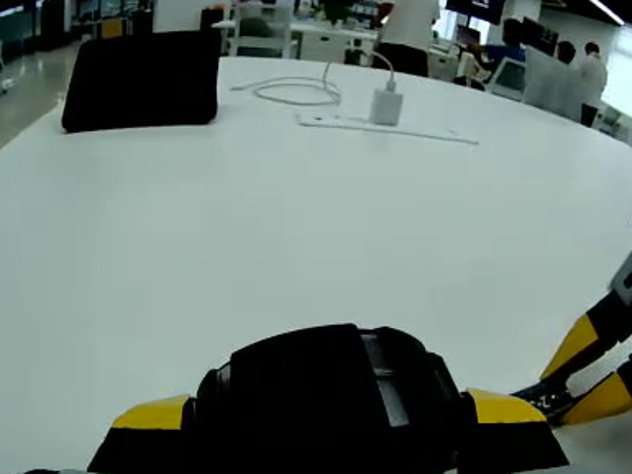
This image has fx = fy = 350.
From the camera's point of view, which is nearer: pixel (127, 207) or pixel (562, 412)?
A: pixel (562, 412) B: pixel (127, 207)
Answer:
A: pixel (562, 412)
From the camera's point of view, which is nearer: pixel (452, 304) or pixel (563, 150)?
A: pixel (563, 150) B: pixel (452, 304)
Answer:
B: pixel (452, 304)
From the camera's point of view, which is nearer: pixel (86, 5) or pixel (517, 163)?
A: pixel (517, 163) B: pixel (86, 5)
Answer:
A: pixel (517, 163)
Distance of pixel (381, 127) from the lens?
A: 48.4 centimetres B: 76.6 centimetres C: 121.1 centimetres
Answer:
A: 48.4 centimetres
